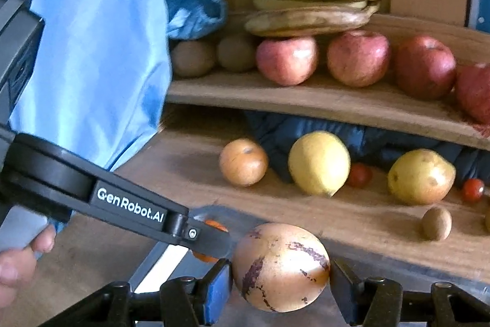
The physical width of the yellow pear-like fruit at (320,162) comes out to 5.7 cm.
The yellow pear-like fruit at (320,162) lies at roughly 26.3 cm from the camera.
